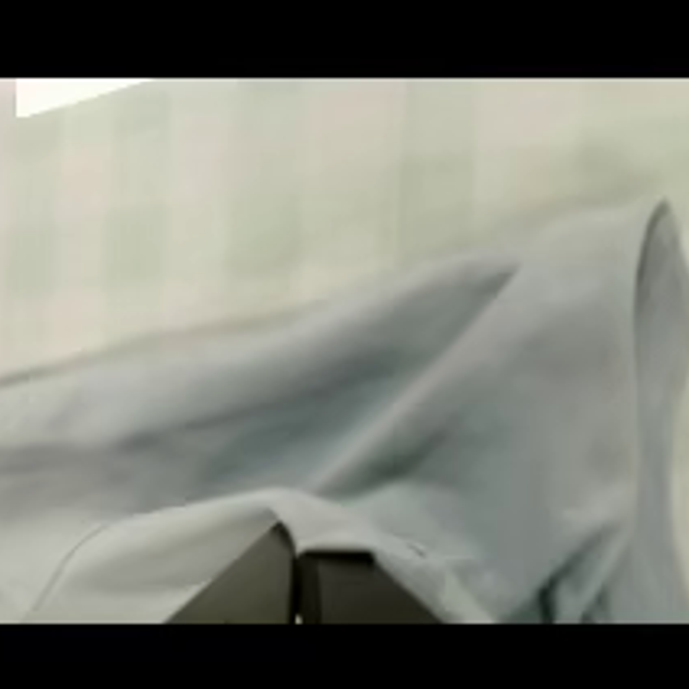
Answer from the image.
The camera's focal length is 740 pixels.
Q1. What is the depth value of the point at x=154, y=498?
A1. Approx. 32.6 cm

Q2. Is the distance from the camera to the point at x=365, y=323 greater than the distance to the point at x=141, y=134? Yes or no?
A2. No

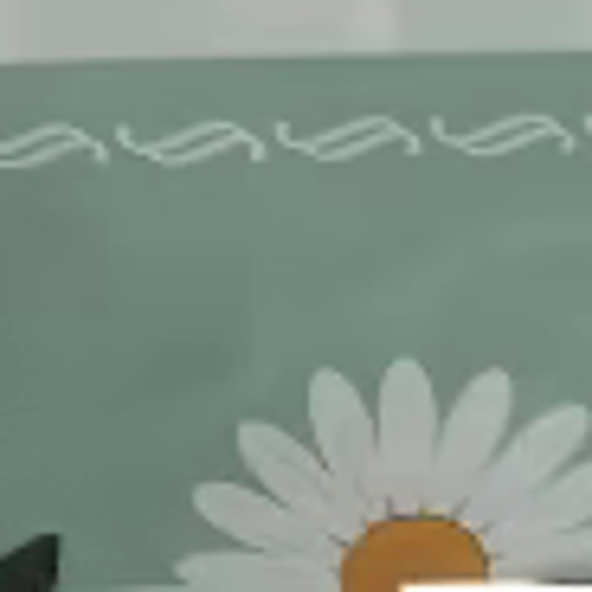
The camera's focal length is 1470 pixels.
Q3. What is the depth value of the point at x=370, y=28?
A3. Approx. 33.8 cm

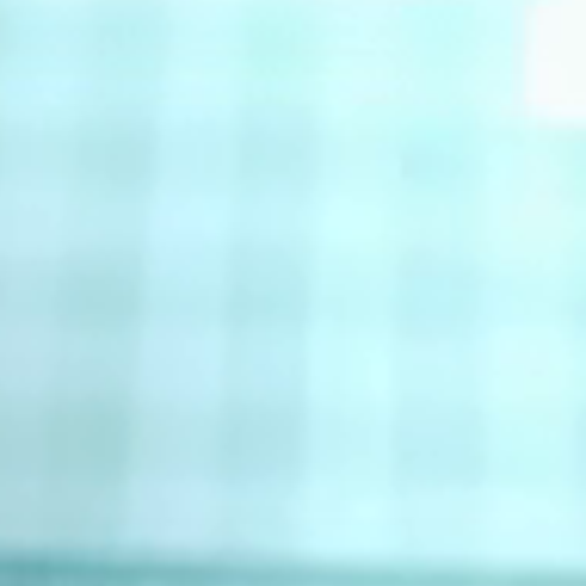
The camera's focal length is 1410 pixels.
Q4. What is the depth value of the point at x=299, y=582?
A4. Approx. 61.1 cm

